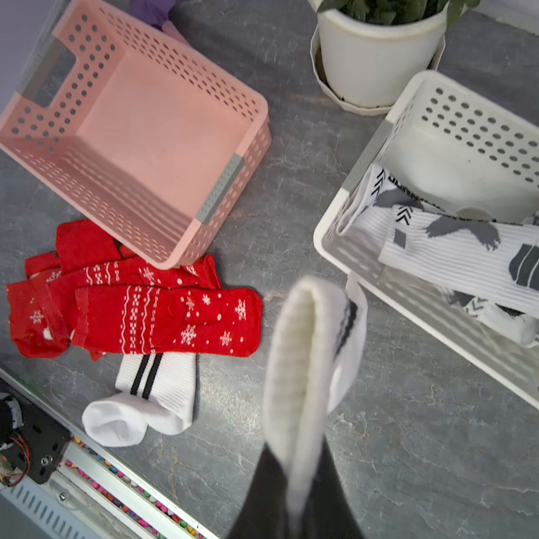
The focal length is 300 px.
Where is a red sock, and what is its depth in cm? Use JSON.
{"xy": [131, 319], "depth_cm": 38.3}
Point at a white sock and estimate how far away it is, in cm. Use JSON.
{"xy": [155, 382], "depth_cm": 38.6}
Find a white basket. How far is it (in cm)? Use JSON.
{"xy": [463, 152], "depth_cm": 36.7}
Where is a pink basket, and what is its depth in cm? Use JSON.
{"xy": [146, 143], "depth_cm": 42.3}
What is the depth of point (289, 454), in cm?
6.9
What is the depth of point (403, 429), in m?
0.355
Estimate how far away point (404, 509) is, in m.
0.348
